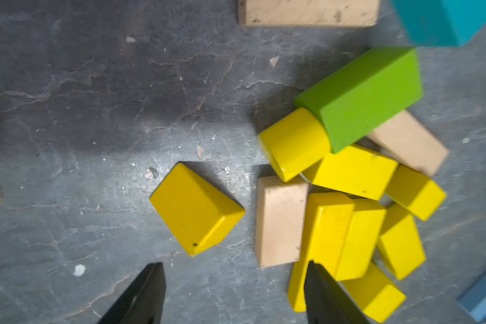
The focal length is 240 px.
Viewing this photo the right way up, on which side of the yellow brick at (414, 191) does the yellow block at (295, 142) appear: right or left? Left
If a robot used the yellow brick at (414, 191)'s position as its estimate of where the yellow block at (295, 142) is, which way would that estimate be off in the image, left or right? Right
